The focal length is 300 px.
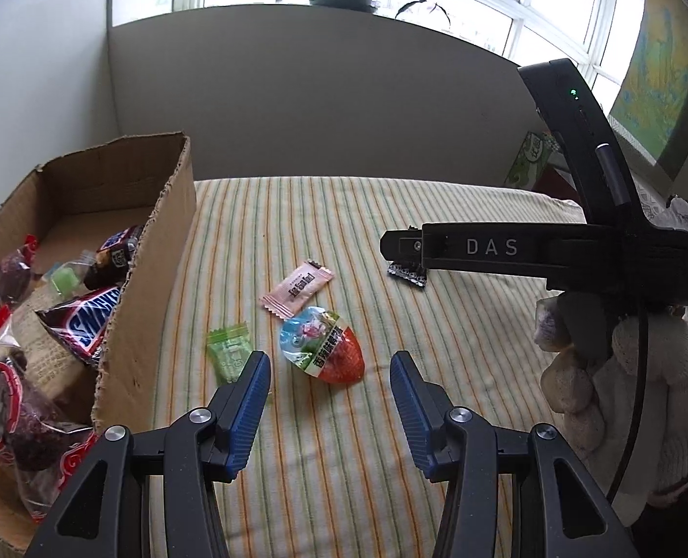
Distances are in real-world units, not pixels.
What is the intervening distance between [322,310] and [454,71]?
27.44 inches

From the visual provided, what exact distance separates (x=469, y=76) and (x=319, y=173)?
18.08 inches

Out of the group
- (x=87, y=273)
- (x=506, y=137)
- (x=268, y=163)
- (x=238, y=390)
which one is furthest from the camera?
(x=506, y=137)

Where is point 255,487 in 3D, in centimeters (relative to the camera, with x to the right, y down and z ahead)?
(-3.7, 9.1, 10.4)

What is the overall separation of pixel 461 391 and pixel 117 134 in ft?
2.452

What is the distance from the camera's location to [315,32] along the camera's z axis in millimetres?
443

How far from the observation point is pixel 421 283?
200 mm

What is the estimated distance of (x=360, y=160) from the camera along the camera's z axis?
70.3 cm

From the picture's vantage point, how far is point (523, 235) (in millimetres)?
90

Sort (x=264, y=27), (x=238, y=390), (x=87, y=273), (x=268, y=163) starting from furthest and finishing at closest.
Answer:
1. (x=268, y=163)
2. (x=264, y=27)
3. (x=87, y=273)
4. (x=238, y=390)

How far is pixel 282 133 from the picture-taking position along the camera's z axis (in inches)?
23.70

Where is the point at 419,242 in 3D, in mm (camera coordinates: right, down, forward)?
(39, -19, 152)

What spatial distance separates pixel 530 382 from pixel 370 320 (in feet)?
0.385

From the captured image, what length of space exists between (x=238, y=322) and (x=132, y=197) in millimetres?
151

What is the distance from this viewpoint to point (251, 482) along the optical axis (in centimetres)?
10.6

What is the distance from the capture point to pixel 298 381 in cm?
14.5

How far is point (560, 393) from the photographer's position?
109mm

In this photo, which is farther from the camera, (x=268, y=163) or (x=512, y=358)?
(x=268, y=163)

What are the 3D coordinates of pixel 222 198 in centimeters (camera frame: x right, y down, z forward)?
(-9.9, -6.7, 22.7)

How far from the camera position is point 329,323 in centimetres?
15.2

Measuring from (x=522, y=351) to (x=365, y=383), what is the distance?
0.116 metres

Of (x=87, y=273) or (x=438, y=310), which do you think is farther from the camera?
(x=438, y=310)

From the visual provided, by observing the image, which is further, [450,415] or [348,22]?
[348,22]
